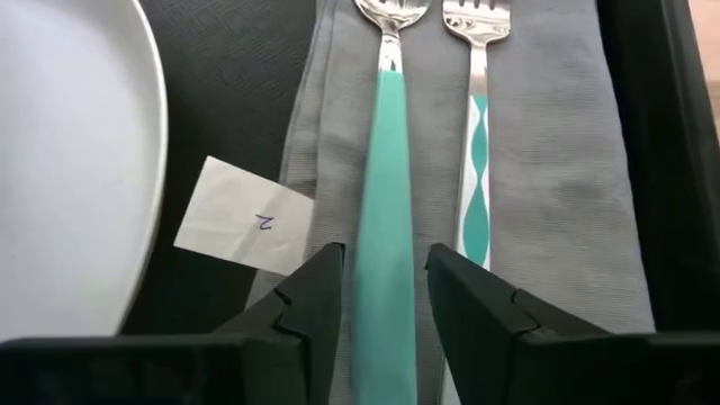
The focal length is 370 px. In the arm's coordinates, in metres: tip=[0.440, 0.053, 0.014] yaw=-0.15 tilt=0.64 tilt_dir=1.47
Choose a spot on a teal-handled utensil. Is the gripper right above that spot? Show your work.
Teal-handled utensil: at (383, 203)
Where the gripper would land: (392, 264)
Error right in the image ≈ -0.002 m
Error up in the image ≈ 0.020 m
Image right, in the arm's axes = (cos(yaw), sin(yaw)) = (cos(-0.15), sin(-0.15)) = (0.989, -0.149)
Image up, in the arm's axes = (-sin(yaw), cos(yaw)) = (0.149, 0.989)
Move = error right · image right + error up · image up = -0.002 · (0.989, -0.149) + 0.020 · (0.149, 0.989) = (0.001, 0.020) m
New position = tip + move = (0.440, 0.053) + (0.001, 0.020) = (0.441, 0.073) m
Distance to move = √(0.001² + 0.020²) = 0.02002 m
Lined up (within 0.02 m)? 0.02002 ≥ 0.02, so no
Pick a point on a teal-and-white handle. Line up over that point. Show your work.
Teal-and-white handle: at (474, 215)
Where the gripper would land: (392, 264)
Error right in the image ≈ 0.029 m
Error up in the image ≈ 0.017 m
Image right, in the arm's axes = (cos(yaw), sin(yaw)) = (cos(-0.15), sin(-0.15)) = (0.989, -0.149)
Image up, in the arm's axes = (-sin(yaw), cos(yaw)) = (0.149, 0.989)
Move = error right · image right + error up · image up = 0.029 · (0.989, -0.149) + 0.017 · (0.149, 0.989) = (0.031, 0.012) m
New position = tip + move = (0.440, 0.053) + (0.031, 0.012) = (0.471, 0.065) m
Distance to move = √(0.031² + 0.012²) = 0.033 m
Lined up already (within 0.02 m)? 0.033 ≥ 0.02, so no
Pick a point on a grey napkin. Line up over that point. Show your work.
Grey napkin: at (563, 169)
Where the gripper would land: (392, 264)
Error right in the image ≈ 0.064 m
Error up in the image ≈ 0.036 m
Image right, in the arm's axes = (cos(yaw), sin(yaw)) = (cos(-0.15), sin(-0.15)) = (0.989, -0.149)
Image up, in the arm's axes = (-sin(yaw), cos(yaw)) = (0.149, 0.989)
Move = error right · image right + error up · image up = 0.064 · (0.989, -0.149) + 0.036 · (0.149, 0.989) = (0.069, 0.026) m
New position = tip + move = (0.440, 0.053) + (0.069, 0.026) = (0.509, 0.079) m
Distance to move = √(0.069² + 0.026²) = 0.074 m
Lined up already (within 0.02 m)? 0.074 ≥ 0.02, so no
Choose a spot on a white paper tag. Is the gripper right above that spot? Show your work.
White paper tag: at (242, 215)
Where the gripper would land: (392, 264)
Error right in the image ≈ -0.044 m
Error up in the image ≈ 0.013 m
Image right, in the arm's axes = (cos(yaw), sin(yaw)) = (cos(-0.15), sin(-0.15)) = (0.989, -0.149)
Image up, in the arm's axes = (-sin(yaw), cos(yaw)) = (0.149, 0.989)
Move = error right · image right + error up · image up = -0.044 · (0.989, -0.149) + 0.013 · (0.149, 0.989) = (-0.042, 0.019) m
New position = tip + move = (0.440, 0.053) + (-0.042, 0.019) = (0.398, 0.072) m
Distance to move = √((-0.042)² + 0.019²) = 0.046 m
Lined up (within 0.02 m)? 0.046 ≥ 0.02, so no
